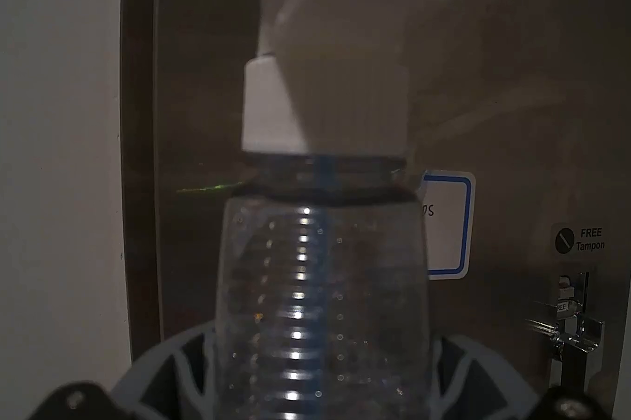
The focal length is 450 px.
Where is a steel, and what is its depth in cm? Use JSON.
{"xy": [524, 72], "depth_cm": 25.0}
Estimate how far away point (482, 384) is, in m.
0.091
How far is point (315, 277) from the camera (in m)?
0.078
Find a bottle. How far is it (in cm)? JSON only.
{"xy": [321, 300], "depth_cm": 7.8}
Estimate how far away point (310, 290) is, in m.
0.078
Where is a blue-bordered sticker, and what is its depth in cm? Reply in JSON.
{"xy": [445, 191], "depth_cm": 24.0}
